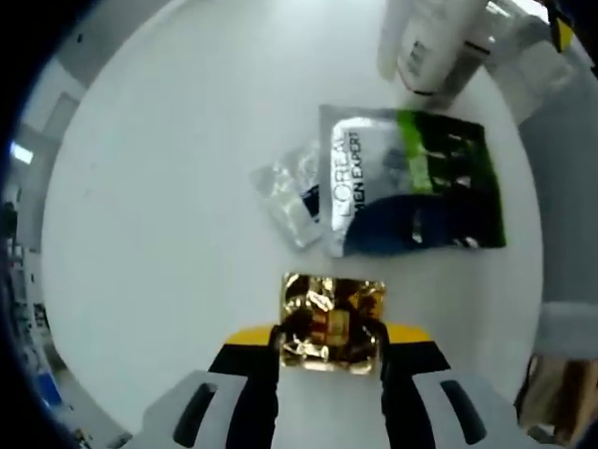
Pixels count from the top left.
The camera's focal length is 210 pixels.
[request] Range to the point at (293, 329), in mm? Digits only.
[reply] 116
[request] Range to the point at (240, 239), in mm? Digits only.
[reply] 146
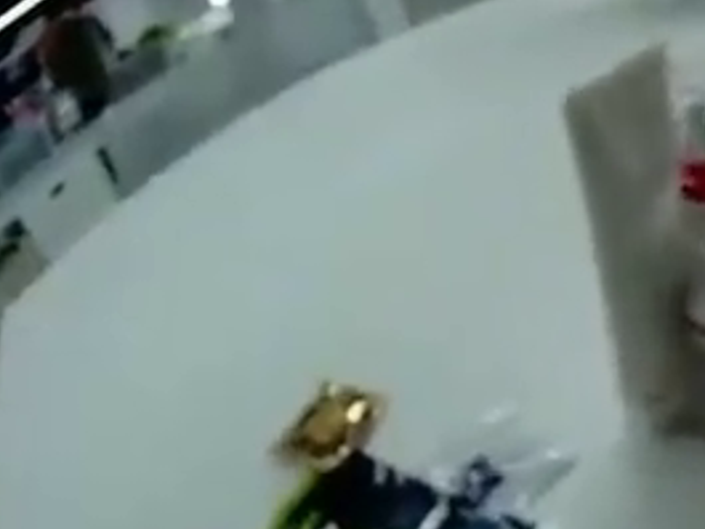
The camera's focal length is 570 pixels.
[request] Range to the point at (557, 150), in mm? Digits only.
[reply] 511
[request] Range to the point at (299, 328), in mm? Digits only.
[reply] 446
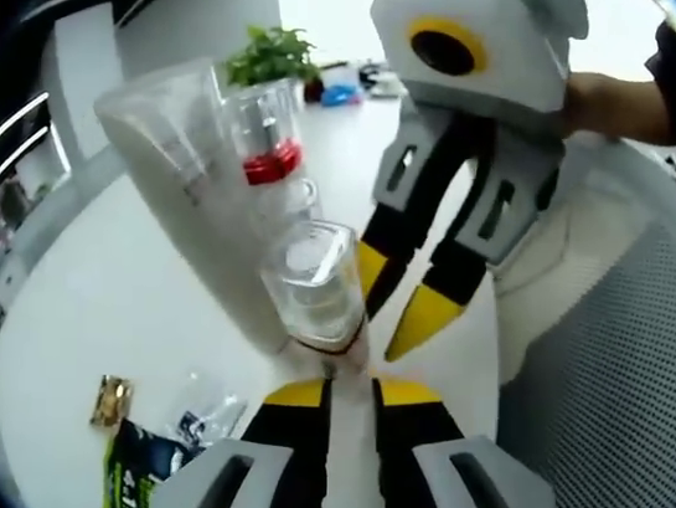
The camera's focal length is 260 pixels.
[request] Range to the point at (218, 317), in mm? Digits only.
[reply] 215
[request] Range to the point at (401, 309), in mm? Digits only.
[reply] 200
